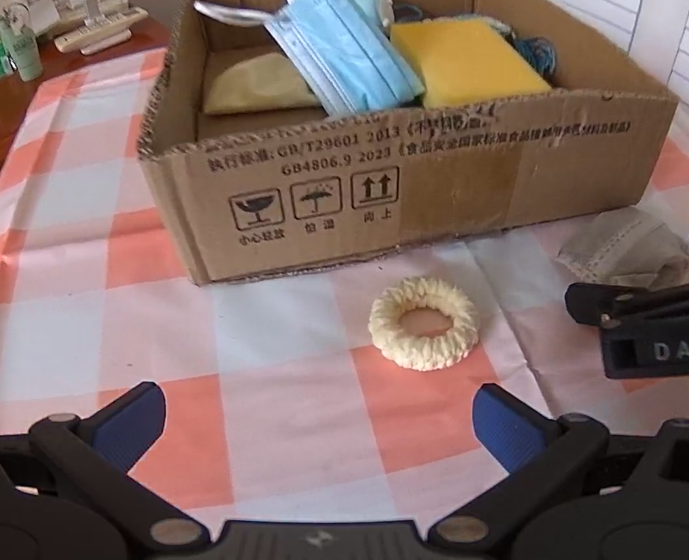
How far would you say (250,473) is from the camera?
0.542 ft

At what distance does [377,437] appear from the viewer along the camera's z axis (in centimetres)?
17.4

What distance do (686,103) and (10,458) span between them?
1.771 feet

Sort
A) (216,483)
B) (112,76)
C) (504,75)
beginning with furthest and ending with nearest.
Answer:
(112,76) → (504,75) → (216,483)

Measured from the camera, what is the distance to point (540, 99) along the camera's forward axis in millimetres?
173

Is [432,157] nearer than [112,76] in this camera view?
Yes

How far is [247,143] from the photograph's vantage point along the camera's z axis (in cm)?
16.2

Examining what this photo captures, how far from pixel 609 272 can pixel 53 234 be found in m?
0.286

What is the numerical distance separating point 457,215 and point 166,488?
6.53 inches

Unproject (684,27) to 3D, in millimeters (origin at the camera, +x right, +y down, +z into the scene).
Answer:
(321, -231, 327)

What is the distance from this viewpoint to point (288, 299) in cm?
21.4

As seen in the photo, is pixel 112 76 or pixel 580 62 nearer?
pixel 580 62

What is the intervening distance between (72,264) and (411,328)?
17.2 centimetres

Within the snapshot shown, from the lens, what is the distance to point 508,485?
0.229 feet

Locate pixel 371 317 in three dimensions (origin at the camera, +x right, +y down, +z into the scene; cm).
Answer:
(1.1, 1.5, 19.7)

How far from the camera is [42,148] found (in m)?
0.294

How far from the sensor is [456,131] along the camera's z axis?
0.585ft

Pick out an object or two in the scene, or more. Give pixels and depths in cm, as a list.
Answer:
- grey-beige folded cloth (625, 244): 20.1 cm
- cream scrunchie (423, 323): 20.1 cm
- yellow sponge (474, 61): 25.6 cm
- cardboard box (409, 171): 18.9 cm
